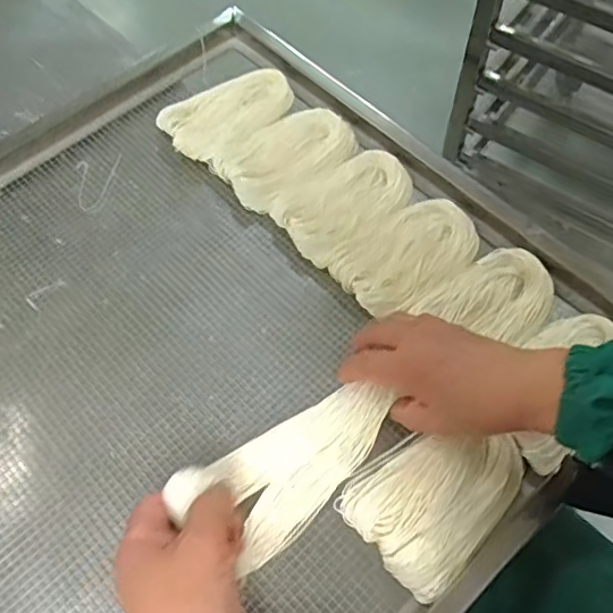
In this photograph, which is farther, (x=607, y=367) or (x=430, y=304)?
(x=430, y=304)

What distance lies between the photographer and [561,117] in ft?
3.328

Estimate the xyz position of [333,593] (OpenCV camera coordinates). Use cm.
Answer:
(1.9, 20.5, 45.7)

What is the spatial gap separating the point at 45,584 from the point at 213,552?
200mm

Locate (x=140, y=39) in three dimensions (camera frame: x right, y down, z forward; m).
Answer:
(-0.593, -0.954, 2.280)

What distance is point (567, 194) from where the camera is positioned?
1.147m

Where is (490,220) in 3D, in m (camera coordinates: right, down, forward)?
(0.174, -0.081, 0.604)

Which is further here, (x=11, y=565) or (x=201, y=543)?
(x=11, y=565)

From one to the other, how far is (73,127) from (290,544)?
48.3 centimetres

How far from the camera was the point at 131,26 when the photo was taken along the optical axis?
7.488ft

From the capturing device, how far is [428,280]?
0.564 meters

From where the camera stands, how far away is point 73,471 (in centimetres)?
50.5

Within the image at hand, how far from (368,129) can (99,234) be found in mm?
289

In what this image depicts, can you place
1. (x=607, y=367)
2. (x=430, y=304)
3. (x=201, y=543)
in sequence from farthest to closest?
(x=430, y=304) → (x=607, y=367) → (x=201, y=543)

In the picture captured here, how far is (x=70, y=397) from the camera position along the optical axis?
531 millimetres

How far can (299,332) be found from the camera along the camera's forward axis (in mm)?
564

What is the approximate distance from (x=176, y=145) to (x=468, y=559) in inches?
18.12

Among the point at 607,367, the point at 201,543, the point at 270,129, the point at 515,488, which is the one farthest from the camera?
the point at 270,129

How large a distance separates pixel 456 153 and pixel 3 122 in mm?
809

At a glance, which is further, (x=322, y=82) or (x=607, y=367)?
(x=322, y=82)

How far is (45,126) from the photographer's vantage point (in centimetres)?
68.0

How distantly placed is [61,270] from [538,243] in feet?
1.435

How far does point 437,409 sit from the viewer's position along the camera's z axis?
443mm
